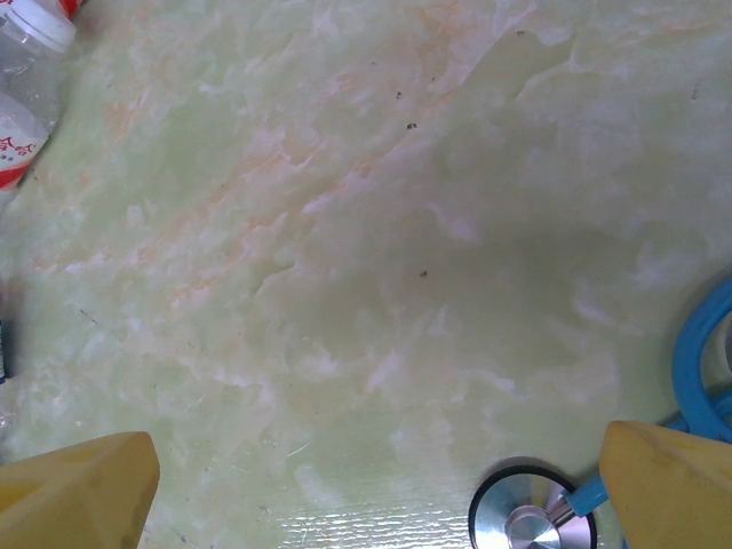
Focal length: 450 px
If the photo were cut along a vertical line running between the stethoscope located at (527,508) and the white-capped bottle located at (37,34), which piece would hold the stethoscope located at (527,508), the left or right one? Right.
Does `assert z(the red-white label located at (18,148)) >= z(the stethoscope located at (527,508))` pass, with z the distance along the camera's optical axis? Yes.
Would telling the robot to swing its gripper leftward in the camera frame send it away from it or toward it, with respect to the red-white label located at (18,148)? Toward it.
If I drag the stethoscope located at (527,508) straight toward the red-white label located at (18,148), which way does it move in the image, right or left? Left.
If you ran np.fliplr on the photo, which side would the white-capped bottle located at (37,34) appear on, left or right? Right.
A laser rangefinder at the camera fires one pulse that strikes both the stethoscope located at (527,508) and the red-white label located at (18,148). Does the reflection off the stethoscope located at (527,508) come back later? No.
